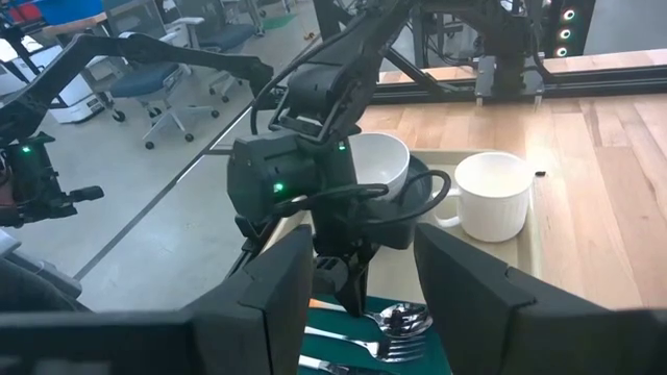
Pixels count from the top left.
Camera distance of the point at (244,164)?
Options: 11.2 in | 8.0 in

11.2 in

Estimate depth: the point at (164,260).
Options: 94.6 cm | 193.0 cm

193.0 cm

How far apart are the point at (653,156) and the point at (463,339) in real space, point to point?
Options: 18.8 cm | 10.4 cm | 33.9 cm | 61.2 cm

61.2 cm

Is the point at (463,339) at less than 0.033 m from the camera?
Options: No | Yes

No

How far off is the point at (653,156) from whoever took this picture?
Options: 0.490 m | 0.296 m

0.490 m

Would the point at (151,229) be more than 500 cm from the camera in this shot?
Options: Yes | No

No

